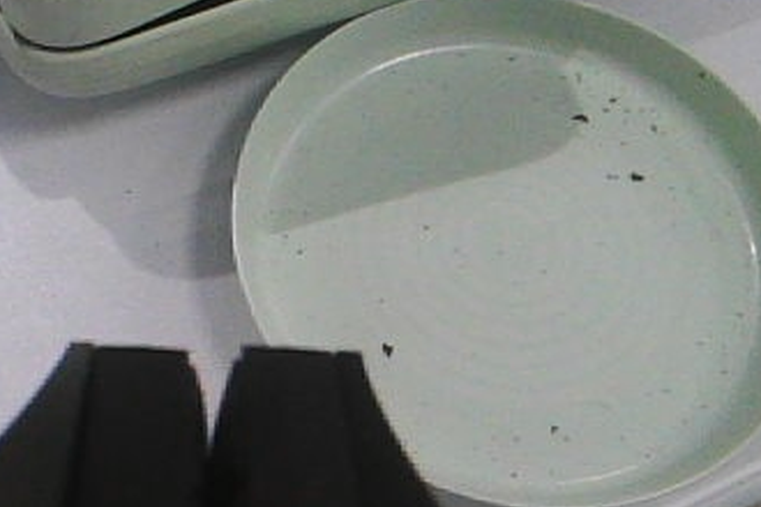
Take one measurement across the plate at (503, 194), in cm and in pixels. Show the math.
Physical size ≈ 18.6 cm
Opposite edges: (309, 51), (750, 431)
Apparent size = sqrt((750 - 309)^2 + (431 - 51)^2) = 582 px
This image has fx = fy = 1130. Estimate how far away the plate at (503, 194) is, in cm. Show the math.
Distance = focal length * physical size / apparent size = 1130 * 18.6 / 582 = 36.1 cm
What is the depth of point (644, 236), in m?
0.390
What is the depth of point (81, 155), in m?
0.411
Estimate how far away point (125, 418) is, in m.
0.103
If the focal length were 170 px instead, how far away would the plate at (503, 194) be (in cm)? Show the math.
Distance = focal length * physical size / apparent size = 170 * 18.6 / 582 = 5.4 cm
